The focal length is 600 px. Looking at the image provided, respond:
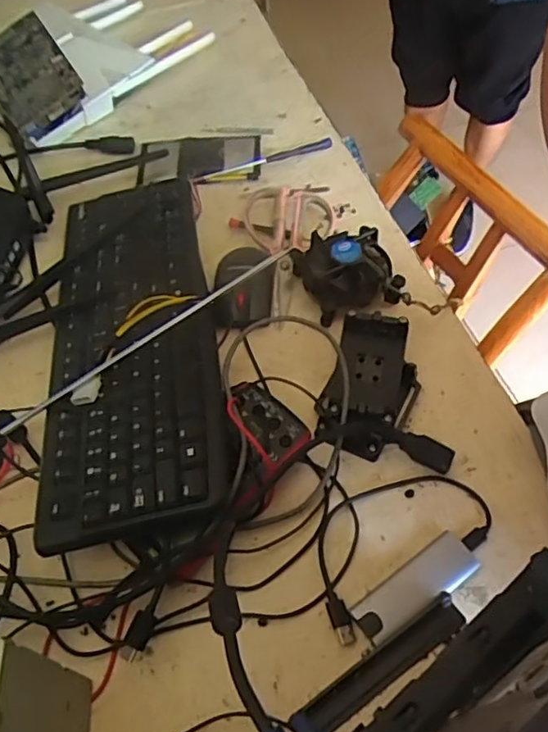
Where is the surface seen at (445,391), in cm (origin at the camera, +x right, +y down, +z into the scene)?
(16.0, 2.4, 56.2)

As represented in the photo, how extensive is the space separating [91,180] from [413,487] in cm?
48.0

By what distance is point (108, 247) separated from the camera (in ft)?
2.012

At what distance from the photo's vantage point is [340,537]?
484mm

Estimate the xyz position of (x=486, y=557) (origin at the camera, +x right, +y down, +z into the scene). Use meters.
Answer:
(0.168, 0.152, 0.468)

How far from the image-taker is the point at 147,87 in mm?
775

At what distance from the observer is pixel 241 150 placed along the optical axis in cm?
75.4

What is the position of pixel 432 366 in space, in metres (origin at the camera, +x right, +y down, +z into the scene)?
(0.154, 0.001, 0.586)

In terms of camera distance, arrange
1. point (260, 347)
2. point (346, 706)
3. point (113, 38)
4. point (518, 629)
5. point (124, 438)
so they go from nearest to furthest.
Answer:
point (518, 629) → point (346, 706) → point (124, 438) → point (260, 347) → point (113, 38)

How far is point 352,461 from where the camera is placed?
52.4 centimetres

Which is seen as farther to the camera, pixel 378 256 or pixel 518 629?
pixel 378 256

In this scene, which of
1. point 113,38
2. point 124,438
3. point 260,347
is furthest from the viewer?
point 113,38

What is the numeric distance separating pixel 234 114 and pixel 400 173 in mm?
295

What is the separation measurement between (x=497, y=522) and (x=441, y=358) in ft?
0.560

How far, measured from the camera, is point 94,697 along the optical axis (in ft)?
1.357

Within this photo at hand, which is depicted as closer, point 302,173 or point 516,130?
point 302,173

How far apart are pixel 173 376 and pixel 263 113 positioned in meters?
0.462

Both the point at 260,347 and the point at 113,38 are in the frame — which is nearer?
the point at 260,347

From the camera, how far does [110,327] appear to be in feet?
1.817

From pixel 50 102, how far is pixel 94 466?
0.446m

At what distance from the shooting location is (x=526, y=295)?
0.799 m

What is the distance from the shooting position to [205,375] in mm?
500

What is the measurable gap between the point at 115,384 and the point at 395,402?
0.824 feet
